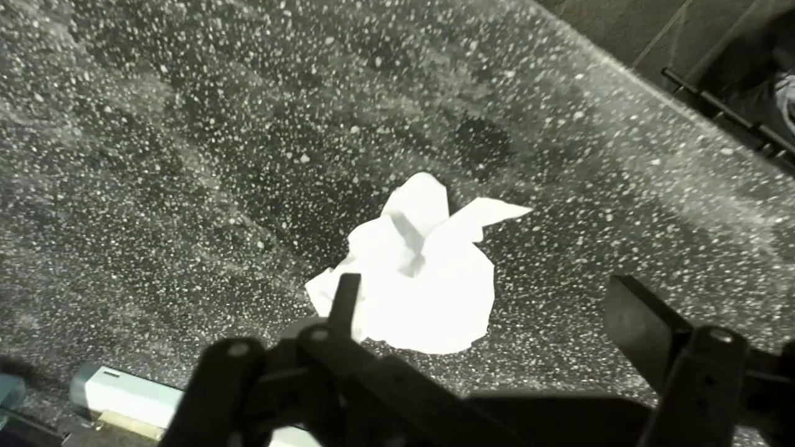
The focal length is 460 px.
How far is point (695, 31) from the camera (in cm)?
94.0
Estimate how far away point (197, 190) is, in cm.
29.9
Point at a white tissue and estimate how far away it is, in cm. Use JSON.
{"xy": [429, 288], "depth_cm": 30.4}
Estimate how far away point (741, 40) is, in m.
0.908
